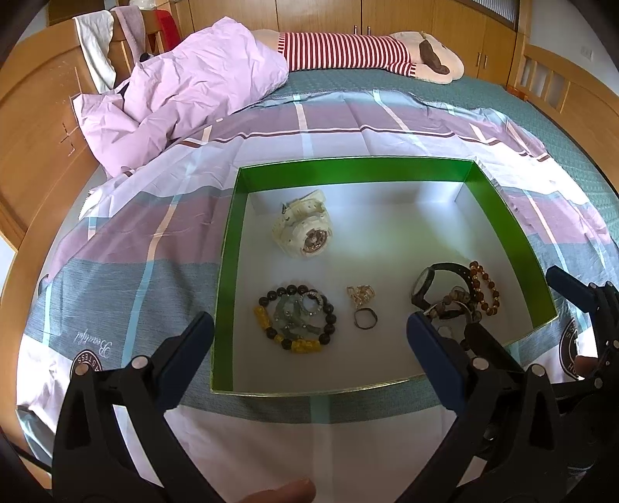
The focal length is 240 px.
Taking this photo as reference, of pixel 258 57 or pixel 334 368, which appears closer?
pixel 334 368

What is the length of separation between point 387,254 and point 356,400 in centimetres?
14.9

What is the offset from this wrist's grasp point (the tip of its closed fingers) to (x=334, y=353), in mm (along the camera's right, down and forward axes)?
(21, 56, 59)

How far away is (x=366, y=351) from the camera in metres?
0.188

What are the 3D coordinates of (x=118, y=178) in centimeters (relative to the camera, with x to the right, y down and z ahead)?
(-35.3, -12.5, 32.3)

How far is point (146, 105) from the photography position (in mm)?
370

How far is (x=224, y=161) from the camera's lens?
0.362 metres

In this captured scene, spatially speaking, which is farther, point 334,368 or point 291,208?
point 291,208

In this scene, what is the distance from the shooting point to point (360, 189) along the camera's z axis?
10.23 inches

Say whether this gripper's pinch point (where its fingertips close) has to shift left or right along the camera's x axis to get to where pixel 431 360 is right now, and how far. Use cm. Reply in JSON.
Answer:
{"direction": "right", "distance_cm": 4.9}

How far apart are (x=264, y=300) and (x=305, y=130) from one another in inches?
13.11

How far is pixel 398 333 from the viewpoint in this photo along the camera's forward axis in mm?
195

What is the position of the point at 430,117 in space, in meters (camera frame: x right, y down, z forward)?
(0.284, -0.303, 0.448)

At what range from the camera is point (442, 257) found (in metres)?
0.237

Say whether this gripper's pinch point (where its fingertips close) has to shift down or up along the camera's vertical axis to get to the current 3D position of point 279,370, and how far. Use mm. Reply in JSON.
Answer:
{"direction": "down", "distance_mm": 70}

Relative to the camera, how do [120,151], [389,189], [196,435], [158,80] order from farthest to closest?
[158,80] > [120,151] > [389,189] > [196,435]

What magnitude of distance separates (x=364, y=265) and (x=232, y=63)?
1.797ft

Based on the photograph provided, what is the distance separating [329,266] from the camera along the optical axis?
0.786 feet

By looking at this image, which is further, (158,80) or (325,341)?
(158,80)

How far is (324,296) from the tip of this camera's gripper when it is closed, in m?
0.088

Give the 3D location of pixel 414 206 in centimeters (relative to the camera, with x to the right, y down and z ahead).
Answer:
(13.2, -5.1, 27.9)

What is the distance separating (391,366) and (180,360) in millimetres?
171

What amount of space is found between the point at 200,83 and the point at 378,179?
0.462 meters

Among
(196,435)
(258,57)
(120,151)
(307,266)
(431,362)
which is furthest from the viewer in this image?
(258,57)

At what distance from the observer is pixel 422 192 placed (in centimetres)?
26.6

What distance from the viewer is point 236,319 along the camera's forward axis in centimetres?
17.9

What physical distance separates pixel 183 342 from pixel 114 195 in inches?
14.93
